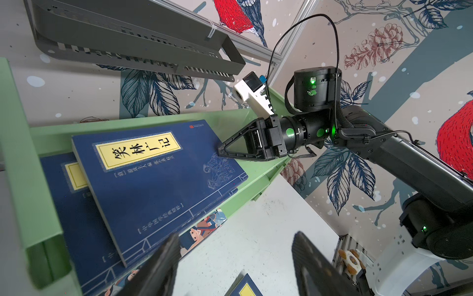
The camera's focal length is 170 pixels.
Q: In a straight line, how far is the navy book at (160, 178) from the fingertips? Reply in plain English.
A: The Euclidean distance from the gripper fingertips to the navy book at (160, 178) is 14.1 cm.
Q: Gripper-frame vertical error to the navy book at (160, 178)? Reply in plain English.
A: In the tool frame, the vertical correction needed to align with the navy book at (160, 178) is 3.7 cm down.
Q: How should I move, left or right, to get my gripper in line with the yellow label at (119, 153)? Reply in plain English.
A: Compared with the jaws, the yellow label at (119, 153) is off to the left.
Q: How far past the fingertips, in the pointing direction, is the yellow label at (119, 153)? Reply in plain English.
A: The yellow label at (119, 153) lies ahead of the gripper tips, along the gripper axis, by 11.1 cm.
